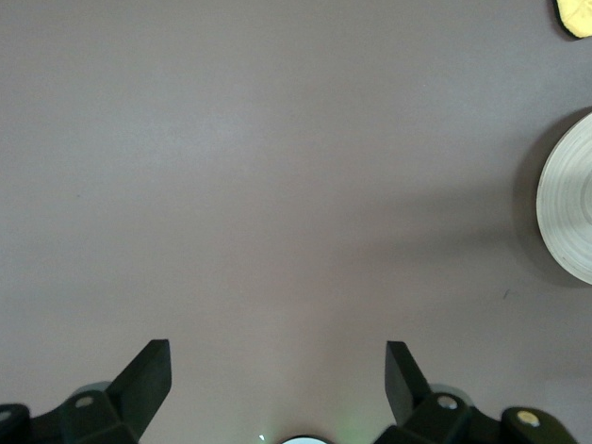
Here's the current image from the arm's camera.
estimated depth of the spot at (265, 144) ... 60cm
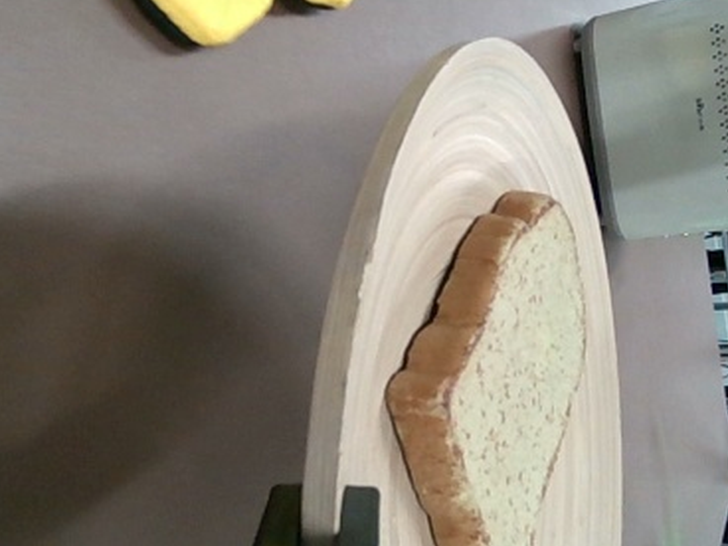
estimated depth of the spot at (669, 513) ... 103cm
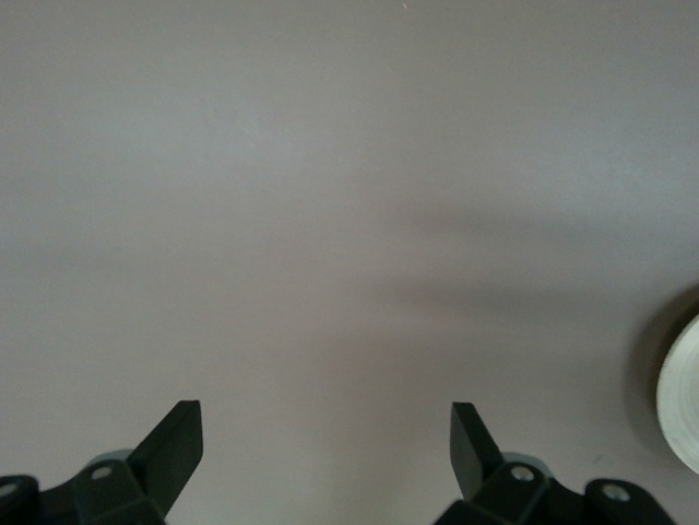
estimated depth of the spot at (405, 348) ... 60cm
